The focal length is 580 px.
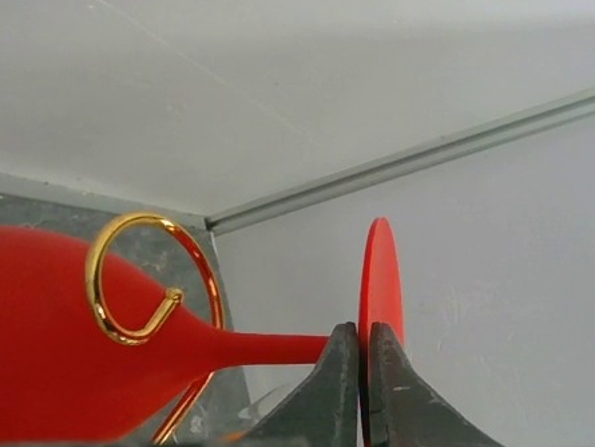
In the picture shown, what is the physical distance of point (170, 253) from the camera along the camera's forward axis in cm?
79.3

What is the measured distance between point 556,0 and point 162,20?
0.34 metres

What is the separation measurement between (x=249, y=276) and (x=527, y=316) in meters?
0.43

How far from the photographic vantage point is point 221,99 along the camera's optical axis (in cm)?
55.7

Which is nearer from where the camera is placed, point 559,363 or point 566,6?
point 566,6

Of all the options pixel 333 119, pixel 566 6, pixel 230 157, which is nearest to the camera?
pixel 566 6

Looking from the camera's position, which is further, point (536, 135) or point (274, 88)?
point (536, 135)

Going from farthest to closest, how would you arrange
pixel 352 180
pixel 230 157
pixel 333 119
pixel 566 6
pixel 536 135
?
pixel 352 180, pixel 536 135, pixel 230 157, pixel 333 119, pixel 566 6

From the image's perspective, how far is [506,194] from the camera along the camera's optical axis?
30.85 inches

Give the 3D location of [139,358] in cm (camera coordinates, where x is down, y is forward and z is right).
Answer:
(3.3, 14.5, -3.8)

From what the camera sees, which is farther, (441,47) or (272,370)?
(272,370)

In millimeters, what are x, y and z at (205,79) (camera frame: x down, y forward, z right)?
(-121, 514, -76)

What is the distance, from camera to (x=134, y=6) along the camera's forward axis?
0.40m

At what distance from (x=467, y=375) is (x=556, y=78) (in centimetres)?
41.1

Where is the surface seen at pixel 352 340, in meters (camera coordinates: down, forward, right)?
(0.025, 0.123, 0.012)

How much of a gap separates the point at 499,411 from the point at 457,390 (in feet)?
0.21

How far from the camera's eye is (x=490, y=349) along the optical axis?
769mm

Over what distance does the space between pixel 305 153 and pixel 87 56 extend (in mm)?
344

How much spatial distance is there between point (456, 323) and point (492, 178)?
211mm

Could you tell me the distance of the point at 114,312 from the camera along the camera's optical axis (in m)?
0.15

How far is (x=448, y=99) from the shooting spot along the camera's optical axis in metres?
0.67

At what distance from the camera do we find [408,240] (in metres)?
0.83

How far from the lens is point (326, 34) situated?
1.578ft
